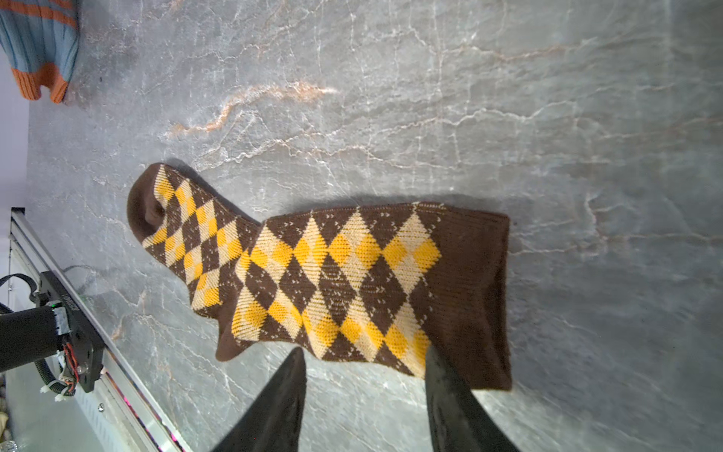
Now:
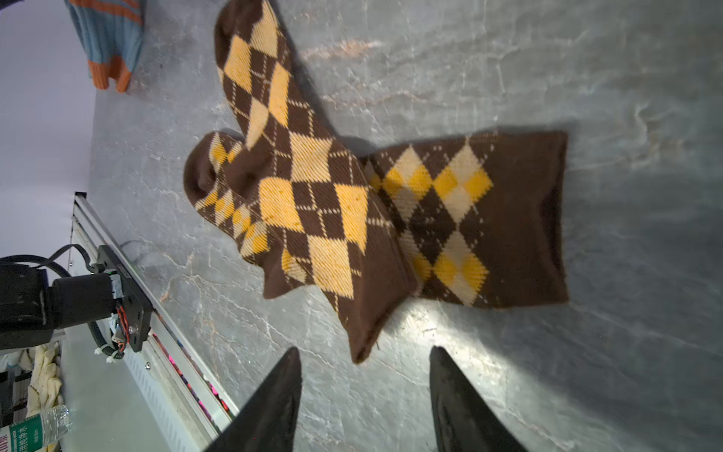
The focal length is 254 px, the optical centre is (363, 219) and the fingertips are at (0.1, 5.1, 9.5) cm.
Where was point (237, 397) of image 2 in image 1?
[197, 448]
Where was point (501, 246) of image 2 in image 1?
[449, 328]
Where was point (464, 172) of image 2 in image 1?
[413, 241]
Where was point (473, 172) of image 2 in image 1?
[422, 242]
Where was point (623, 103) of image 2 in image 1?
[574, 190]
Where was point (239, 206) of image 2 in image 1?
[190, 249]
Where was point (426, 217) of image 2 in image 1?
[376, 286]
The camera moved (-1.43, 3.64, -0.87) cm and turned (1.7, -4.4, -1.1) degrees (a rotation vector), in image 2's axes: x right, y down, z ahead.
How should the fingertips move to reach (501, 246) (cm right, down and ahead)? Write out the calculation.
Same point in image 1: (449, 328)
Lens distortion: small
Without the rotation = (449, 328) rotated by (-1.7, 4.4, 1.1) degrees = (470, 342)
Shift in y = 342 - 246 = 96 px
Pixels from centre = 342 - 219 = 123 px
Depth = (focal length * move down - pixels from centre * move ahead) / shift = (254 * 3.64 - 123 * (-0.87)) / 96 = (924.56 - (-107.01)) / 96 = 1031.57 / 96 = 10.7 cm
Right of the camera = (x - centre x) * depth / focal length = (501 - 363) * 10.7 / 254 = 5.8 cm
Down from the camera = (y - centre y) * depth / focal length = (246 - 219) * 10.7 / 254 = 1.1 cm
Offset = (right, down, depth) - fingertips = (5.8, 1.1, 10.7) - (0.1, 5.1, 9.5) = (5.7, -4.0, 1.2) cm
Between the fingers? no
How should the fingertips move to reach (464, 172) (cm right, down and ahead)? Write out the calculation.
Same point in image 1: (413, 241)
Lens distortion: small
Without the rotation = (413, 241) rotated by (-1.7, 4.4, 1.1) degrees = (433, 250)
Shift in y = 250 - 172 = 78 px
Pixels from centre = 250 - 219 = 31 px
Depth = (focal length * move down - pixels from centre * move ahead) / shift = (254 * 3.64 - 31 * (-0.87)) / 78 = (924.56 - (-26.97)) / 78 = 951.53 / 78 = 12.2 cm
Right of the camera ~ 4.9 cm
Down from the camera ~ -2.1 cm
Offset = (right, down, depth) - fingertips = (4.9, -2.1, 12.2) - (0.1, 5.1, 9.5) = (4.8, -7.2, 2.7) cm
Between the fingers? no
